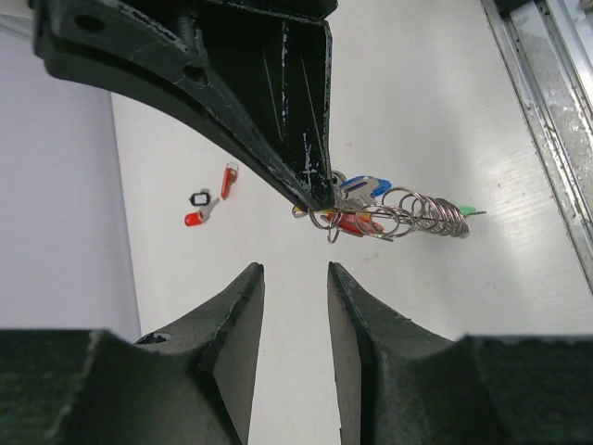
The camera depth at the rail located at (547, 121) is 0.347 m.
Measured from the camera, the point at (261, 418) is 0.527 m away.
A straight line from the rail located at (547, 121) to the point at (261, 418) would be 0.514 m long.
Measured from the camera, the point at (453, 37) is 0.397 m away.
The point at (251, 138) has a depth from the camera of 0.145 m.
The point at (422, 238) is at a depth of 0.408 m.
From the lens, the point at (101, 143) is about 0.785 m away.
The range from the camera to the point at (233, 17) is 0.132 m.
